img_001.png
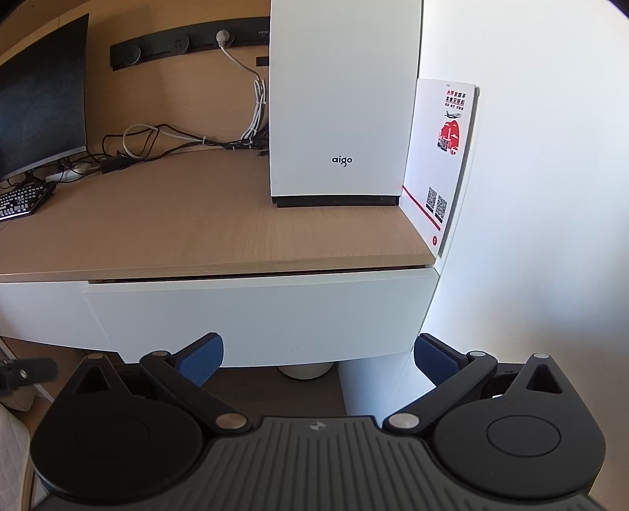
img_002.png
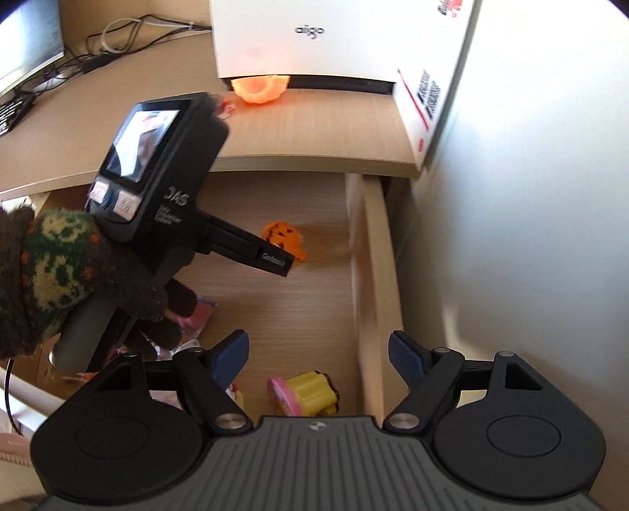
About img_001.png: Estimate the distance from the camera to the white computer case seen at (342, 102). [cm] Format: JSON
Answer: {"estimate_cm": 35.5}
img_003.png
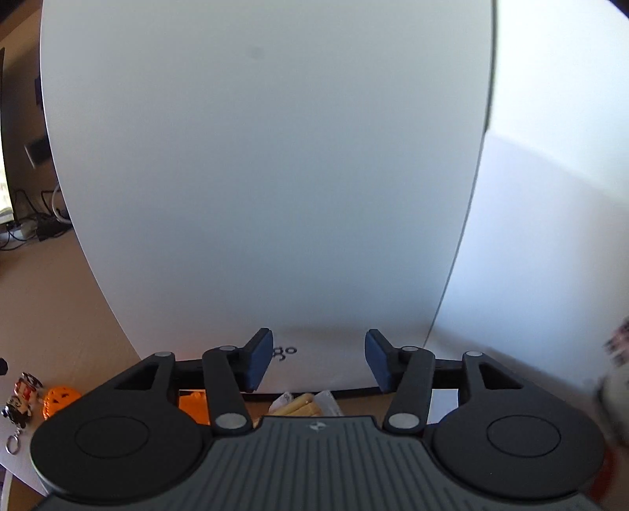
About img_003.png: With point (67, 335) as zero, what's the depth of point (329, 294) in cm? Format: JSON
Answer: {"estimate_cm": -8.8}
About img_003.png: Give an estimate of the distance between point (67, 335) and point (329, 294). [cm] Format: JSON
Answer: {"estimate_cm": 31.8}
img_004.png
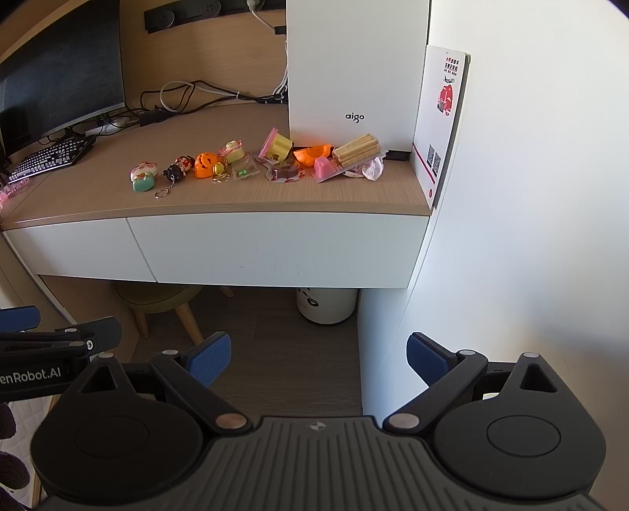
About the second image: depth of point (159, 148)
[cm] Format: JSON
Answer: {"estimate_cm": 11.5}
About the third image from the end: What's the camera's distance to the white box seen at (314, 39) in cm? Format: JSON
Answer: {"estimate_cm": 24.3}
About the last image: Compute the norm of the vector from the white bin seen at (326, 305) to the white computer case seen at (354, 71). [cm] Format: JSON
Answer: {"estimate_cm": 84.6}
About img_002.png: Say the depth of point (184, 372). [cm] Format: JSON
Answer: {"estimate_cm": 7.5}
